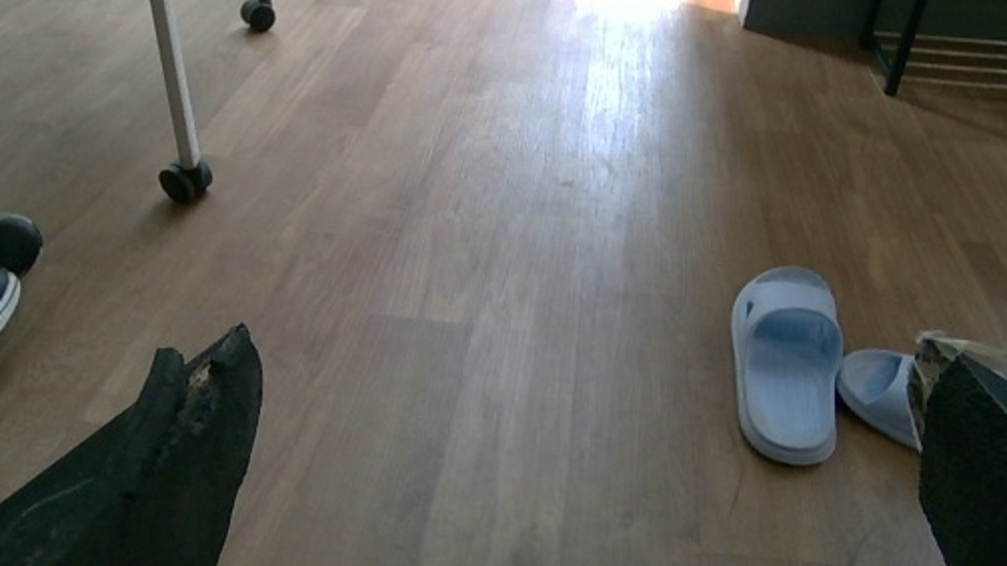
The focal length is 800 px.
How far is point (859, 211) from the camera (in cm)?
97.7
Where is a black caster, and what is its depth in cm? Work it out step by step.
Location: (183, 187)
Endpoints: (161, 184), (211, 180)
Apparent size = √((211 − 161)² + (184 − 180)²) = 50 px
True size ≈ 5.5 cm
Distance from the camera = focal length × true size ÷ apparent size = 800 × 5.5 ÷ 50 = 88.0 cm
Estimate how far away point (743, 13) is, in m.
1.492
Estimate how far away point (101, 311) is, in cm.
79.5
